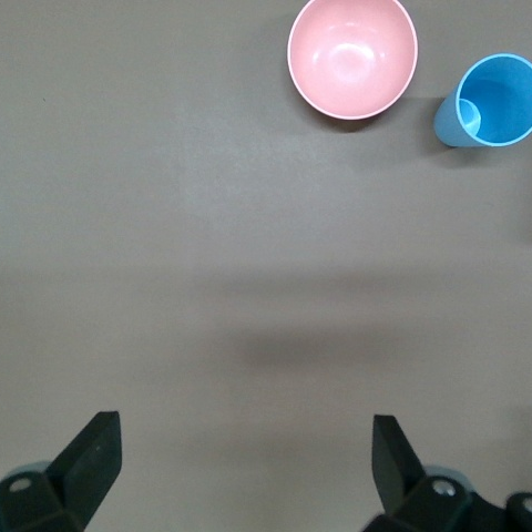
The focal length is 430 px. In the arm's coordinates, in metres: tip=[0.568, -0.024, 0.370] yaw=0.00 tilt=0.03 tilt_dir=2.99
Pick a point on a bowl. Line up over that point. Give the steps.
Bowl: pixel (354, 49)
Going straight down, the gripper lands at: (277, 282)
Gap right in the picture ≈ 0.091 m
Gap up in the picture ≈ 0.265 m
Picture right, in the arm's axes = (cos(yaw), sin(yaw)) = (cos(0.00), sin(0.00)) = (1.000, 0.000)
Picture up, in the arm's axes = (-sin(yaw), cos(yaw)) = (0.000, 1.000)
Move = gap right × picture right + gap up × picture up = 0.091 × (1.000, 0.000) + 0.265 × (0.000, 1.000) = (0.091, 0.265) m
New position = tip + move = (0.568, -0.024) + (0.091, 0.265) = (0.659, 0.241) m
Length of the move = √(0.091² + 0.265²) = 0.280 m
Lined up to begin with (within 0.02 m)? 0.280 ≥ 0.02, so no
